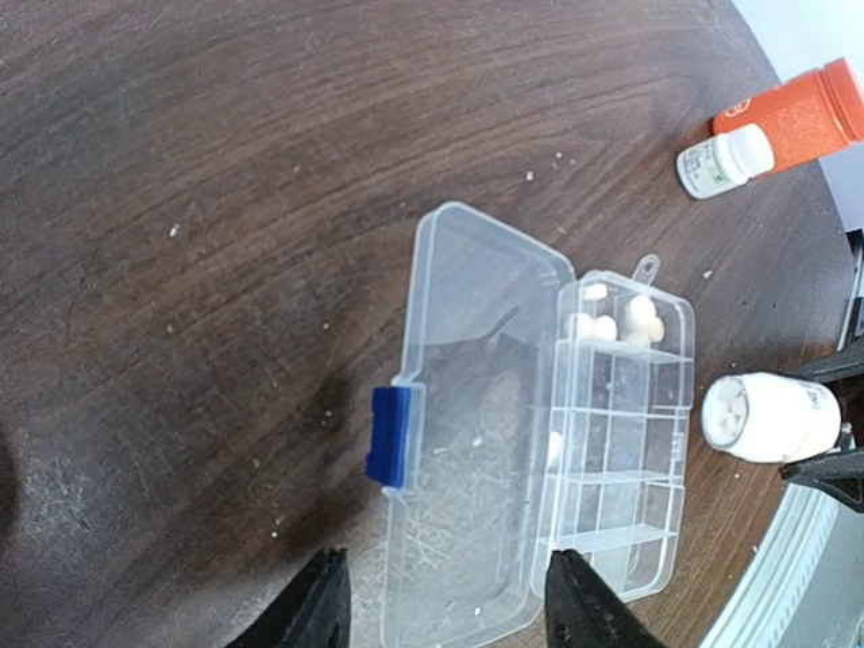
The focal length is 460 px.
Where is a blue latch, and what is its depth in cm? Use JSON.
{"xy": [392, 401], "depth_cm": 11.2}
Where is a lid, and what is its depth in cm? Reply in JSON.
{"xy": [469, 439], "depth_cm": 14.8}
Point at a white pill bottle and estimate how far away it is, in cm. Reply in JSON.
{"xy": [760, 417], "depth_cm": 12.4}
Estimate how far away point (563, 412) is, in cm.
15.9
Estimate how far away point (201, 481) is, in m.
0.111
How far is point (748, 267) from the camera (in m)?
0.245
